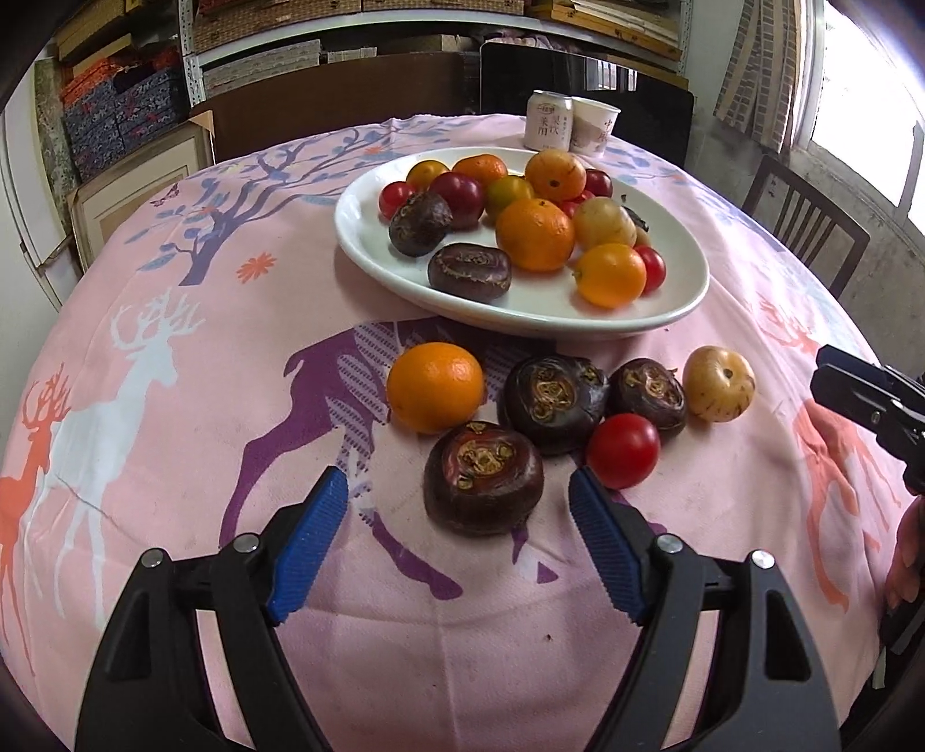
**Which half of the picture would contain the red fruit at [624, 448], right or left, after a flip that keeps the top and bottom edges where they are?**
left

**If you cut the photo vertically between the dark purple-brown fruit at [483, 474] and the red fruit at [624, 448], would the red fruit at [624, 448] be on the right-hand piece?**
yes

